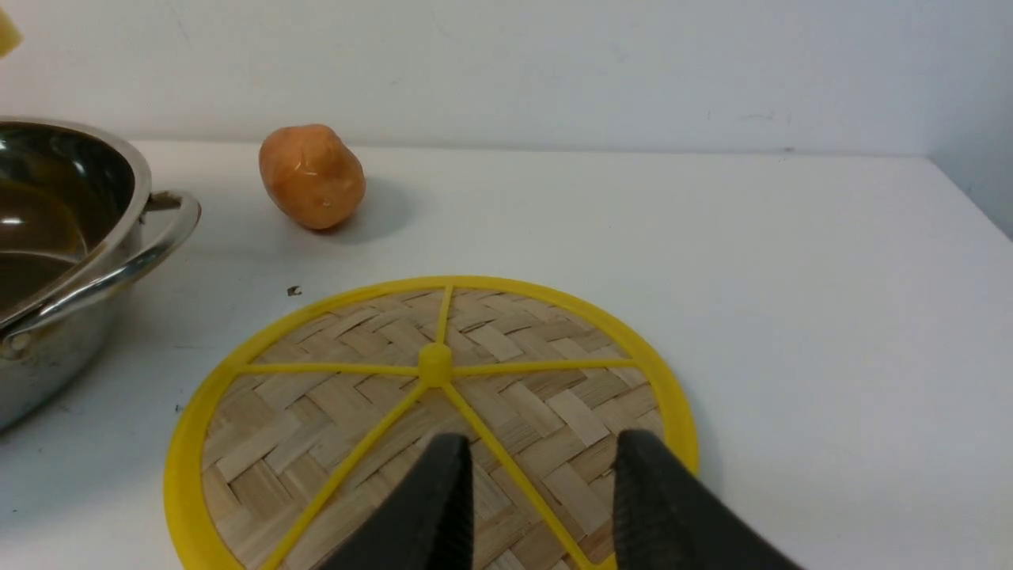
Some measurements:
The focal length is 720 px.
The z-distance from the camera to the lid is 0.314 m.
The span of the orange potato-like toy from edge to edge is 0.072 m.
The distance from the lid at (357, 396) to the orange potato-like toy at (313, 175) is 0.175 m.
